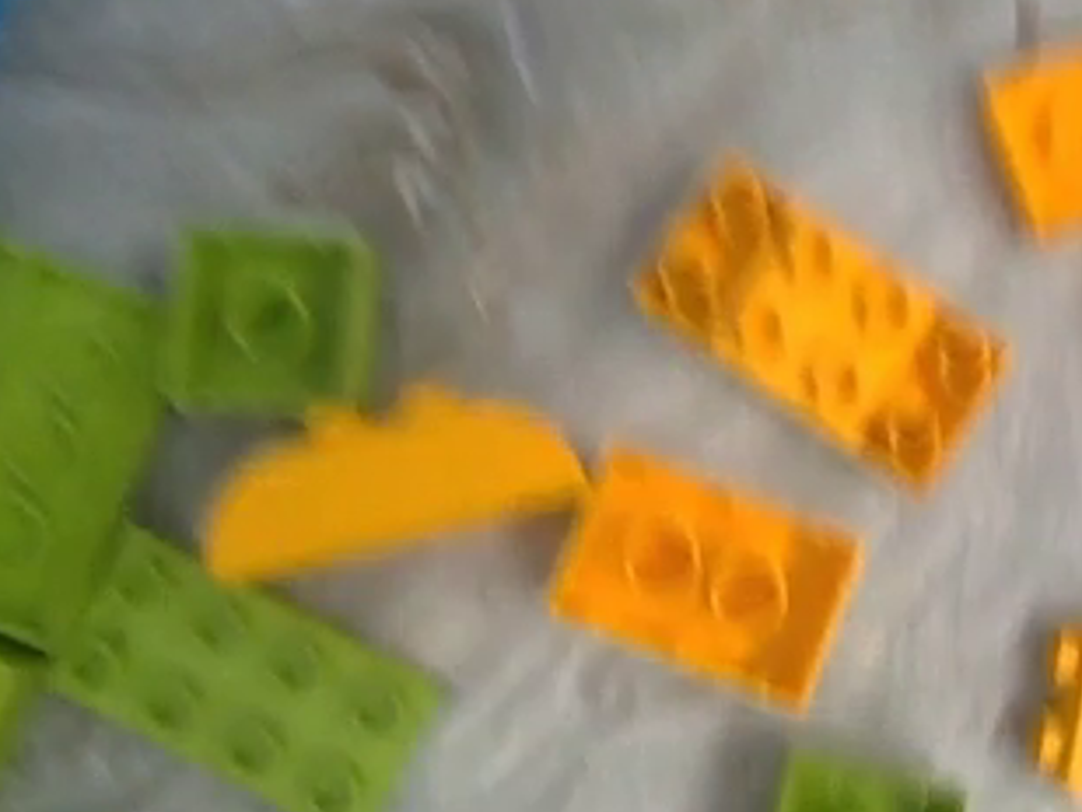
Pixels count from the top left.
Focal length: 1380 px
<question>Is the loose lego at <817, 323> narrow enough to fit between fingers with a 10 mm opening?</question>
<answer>No</answer>
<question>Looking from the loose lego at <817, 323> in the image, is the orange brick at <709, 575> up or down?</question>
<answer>Down</answer>
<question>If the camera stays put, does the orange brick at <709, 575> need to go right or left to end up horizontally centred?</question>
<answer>Left</answer>
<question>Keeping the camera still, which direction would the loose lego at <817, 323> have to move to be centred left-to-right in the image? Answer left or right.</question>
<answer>Left</answer>
